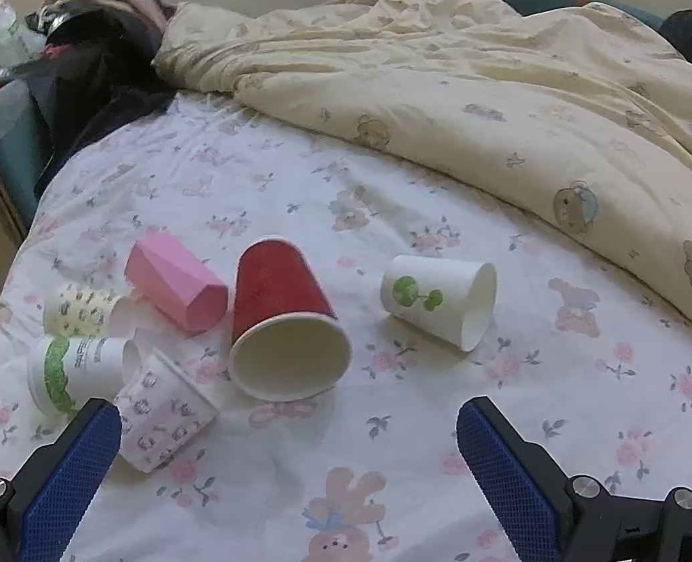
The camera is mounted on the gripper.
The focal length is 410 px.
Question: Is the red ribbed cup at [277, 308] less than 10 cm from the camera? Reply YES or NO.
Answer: NO.

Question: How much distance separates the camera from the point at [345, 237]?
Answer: The point at [345, 237] sits about 44.2 cm away.

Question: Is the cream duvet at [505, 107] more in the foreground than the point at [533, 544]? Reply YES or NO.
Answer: NO.

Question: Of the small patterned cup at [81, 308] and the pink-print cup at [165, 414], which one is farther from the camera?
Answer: The small patterned cup is further.

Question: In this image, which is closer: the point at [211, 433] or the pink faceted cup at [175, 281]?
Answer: It's the point at [211, 433].

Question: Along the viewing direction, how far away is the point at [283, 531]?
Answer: 22.5 cm from the camera.

